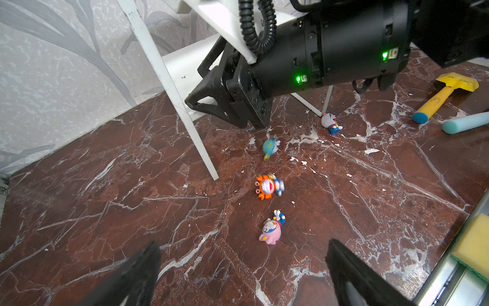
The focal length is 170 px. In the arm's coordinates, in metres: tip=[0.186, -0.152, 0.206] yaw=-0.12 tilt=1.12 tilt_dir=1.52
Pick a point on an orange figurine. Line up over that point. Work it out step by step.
Orange figurine: pixel (267, 187)
Where the gripper would land: (261, 277)
Offset right in the picture: about 0.020 m
Offset up in the picture: about 0.123 m
Picture right, in the arm's axes = (cos(yaw), sin(yaw)) = (cos(-0.12), sin(-0.12)) = (0.993, -0.120)
Picture up, in the arm's axes = (-sin(yaw), cos(yaw)) = (0.120, 0.993)
Move = offset right * picture right + offset up * picture up = 0.020 * (0.993, -0.120) + 0.123 * (0.120, 0.993) = (0.035, 0.120) m
New position = tip + move = (0.186, -0.152) + (0.035, 0.120) = (0.221, -0.032) m
Length of the move = sqrt(0.035^2 + 0.120^2) = 0.125 m
Lined up before moving (within 0.02 m)? 0.125 >= 0.02, so no
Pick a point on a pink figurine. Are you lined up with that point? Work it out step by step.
Pink figurine: pixel (271, 230)
Where the gripper would land: (261, 277)
Offset right in the picture: about 0.021 m
Offset up in the picture: about 0.053 m
Picture right, in the arm's axes = (cos(yaw), sin(yaw)) = (cos(-0.12), sin(-0.12)) = (0.993, -0.120)
Picture up, in the arm's axes = (-sin(yaw), cos(yaw)) = (0.120, 0.993)
Move = offset right * picture right + offset up * picture up = 0.021 * (0.993, -0.120) + 0.053 * (0.120, 0.993) = (0.027, 0.050) m
New position = tip + move = (0.186, -0.152) + (0.027, 0.050) = (0.213, -0.102) m
Length of the move = sqrt(0.027^2 + 0.050^2) = 0.057 m
Lined up (within 0.02 m)? 0.057 >= 0.02, so no
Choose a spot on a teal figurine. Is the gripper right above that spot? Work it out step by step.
Teal figurine: pixel (271, 145)
Where the gripper would land: (261, 277)
Offset right in the picture: about 0.038 m
Offset up in the picture: about 0.216 m
Picture right, in the arm's axes = (cos(yaw), sin(yaw)) = (cos(-0.12), sin(-0.12)) = (0.993, -0.120)
Picture up, in the arm's axes = (-sin(yaw), cos(yaw)) = (0.120, 0.993)
Move = offset right * picture right + offset up * picture up = 0.038 * (0.993, -0.120) + 0.216 * (0.120, 0.993) = (0.064, 0.210) m
New position = tip + move = (0.186, -0.152) + (0.064, 0.210) = (0.250, 0.058) m
Length of the move = sqrt(0.064^2 + 0.210^2) = 0.220 m
Lined up (within 0.02 m)? 0.220 >= 0.02, so no
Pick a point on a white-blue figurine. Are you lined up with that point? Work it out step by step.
White-blue figurine: pixel (330, 123)
Where the gripper would land: (261, 277)
Offset right in the picture: about 0.169 m
Offset up in the picture: about 0.251 m
Picture right, in the arm's axes = (cos(yaw), sin(yaw)) = (cos(-0.12), sin(-0.12)) = (0.993, -0.120)
Picture up, in the arm's axes = (-sin(yaw), cos(yaw)) = (0.120, 0.993)
Move = offset right * picture right + offset up * picture up = 0.169 * (0.993, -0.120) + 0.251 * (0.120, 0.993) = (0.198, 0.229) m
New position = tip + move = (0.186, -0.152) + (0.198, 0.229) = (0.384, 0.077) m
Length of the move = sqrt(0.198^2 + 0.229^2) = 0.303 m
Lined up (within 0.02 m)? 0.303 >= 0.02, so no
